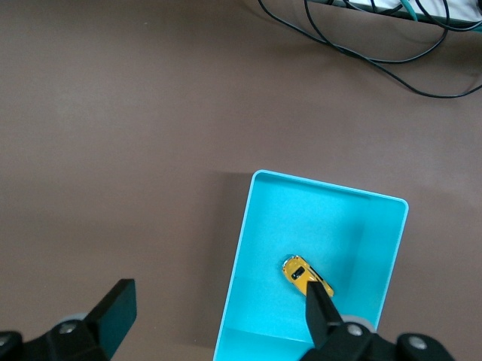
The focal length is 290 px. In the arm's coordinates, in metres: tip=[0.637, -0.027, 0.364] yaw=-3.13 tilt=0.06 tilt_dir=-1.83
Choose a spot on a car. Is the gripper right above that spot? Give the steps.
Car: at (305, 275)
Spot straight below the gripper: (231, 203)
Offset right in the picture ~ 0.122 m
Offset up in the picture ~ -0.117 m
Picture right, in the arm's axes = (cos(yaw), sin(yaw)) = (cos(-3.13), sin(-3.13)) = (-1.000, -0.012)
Picture up, in the arm's axes = (-sin(yaw), cos(yaw)) = (0.012, -1.000)
Move = offset right * picture right + offset up * picture up = 0.122 * (-1.000, -0.012) + (-0.117) * (0.012, -1.000) = (-0.123, 0.116) m
Target = tip + move = (0.637, -0.027) + (-0.123, 0.116) = (0.514, 0.089) m
Distance to move = sqrt((-0.123)**2 + 0.116**2) = 0.169 m
Lined up (within 0.02 m)? 0.169 >= 0.02, so no
